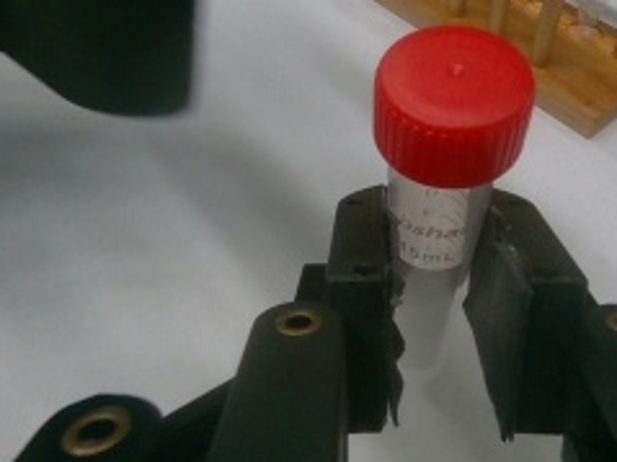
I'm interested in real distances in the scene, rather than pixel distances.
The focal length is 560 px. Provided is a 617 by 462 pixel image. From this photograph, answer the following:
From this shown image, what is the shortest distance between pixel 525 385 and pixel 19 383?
0.202 m

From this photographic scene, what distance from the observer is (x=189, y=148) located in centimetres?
28.6

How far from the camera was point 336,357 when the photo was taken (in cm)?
6.4

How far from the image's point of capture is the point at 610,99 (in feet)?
0.834

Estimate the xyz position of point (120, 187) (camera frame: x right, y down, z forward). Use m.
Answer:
(-0.087, -0.021, 0.275)

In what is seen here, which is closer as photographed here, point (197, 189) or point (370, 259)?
point (370, 259)

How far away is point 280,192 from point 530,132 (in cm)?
12.7

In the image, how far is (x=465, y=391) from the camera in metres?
0.200

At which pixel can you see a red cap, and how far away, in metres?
(453, 109), 0.055 metres

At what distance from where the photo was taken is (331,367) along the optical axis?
63 millimetres

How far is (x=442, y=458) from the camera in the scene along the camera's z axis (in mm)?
188

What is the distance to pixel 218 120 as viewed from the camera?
29.6cm

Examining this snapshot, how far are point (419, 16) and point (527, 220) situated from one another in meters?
0.261

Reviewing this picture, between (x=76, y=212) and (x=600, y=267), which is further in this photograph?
(x=76, y=212)

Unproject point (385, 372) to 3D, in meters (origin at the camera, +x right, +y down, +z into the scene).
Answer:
(0.011, 0.020, 0.078)

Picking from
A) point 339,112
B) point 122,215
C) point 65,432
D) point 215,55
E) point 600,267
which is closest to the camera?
point 65,432

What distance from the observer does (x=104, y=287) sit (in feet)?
0.797

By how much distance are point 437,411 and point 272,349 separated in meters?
0.148
